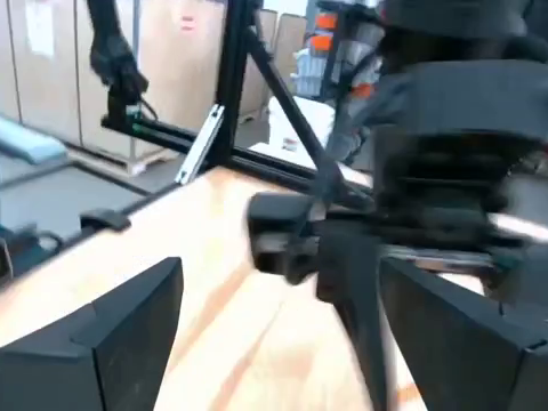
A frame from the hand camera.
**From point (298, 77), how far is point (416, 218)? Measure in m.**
Around 2.46 m.

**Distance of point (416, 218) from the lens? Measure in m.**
Around 0.18 m.

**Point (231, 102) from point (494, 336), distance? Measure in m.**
Around 0.59 m.

